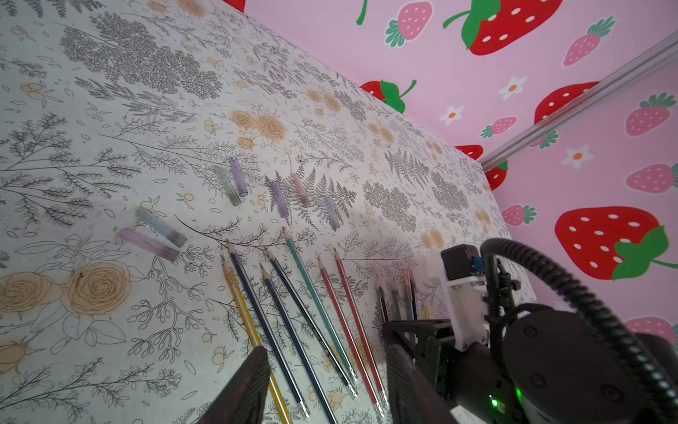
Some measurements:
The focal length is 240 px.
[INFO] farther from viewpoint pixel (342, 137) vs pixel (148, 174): pixel (342, 137)
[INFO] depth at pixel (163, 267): 20.5 centimeters
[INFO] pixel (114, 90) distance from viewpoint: 24.6 centimeters
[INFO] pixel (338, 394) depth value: 23.8 centimeters
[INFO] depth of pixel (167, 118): 26.4 centimeters
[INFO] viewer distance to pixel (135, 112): 24.9 centimeters
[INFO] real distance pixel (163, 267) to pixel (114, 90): 18.7 centimeters
